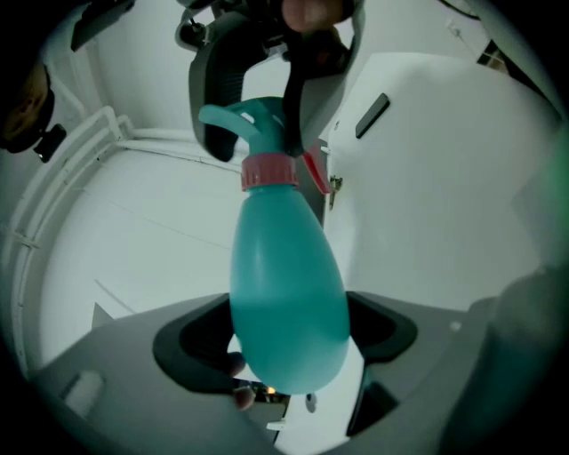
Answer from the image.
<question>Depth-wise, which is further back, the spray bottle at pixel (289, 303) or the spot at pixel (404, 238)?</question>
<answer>the spot at pixel (404, 238)</answer>
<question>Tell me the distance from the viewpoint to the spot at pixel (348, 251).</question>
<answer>30.9 cm</answer>
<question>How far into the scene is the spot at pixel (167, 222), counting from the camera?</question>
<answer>56.0 cm</answer>
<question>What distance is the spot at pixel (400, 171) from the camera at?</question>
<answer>19.7 cm</answer>
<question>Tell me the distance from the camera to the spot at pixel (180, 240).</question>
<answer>54.5 cm</answer>
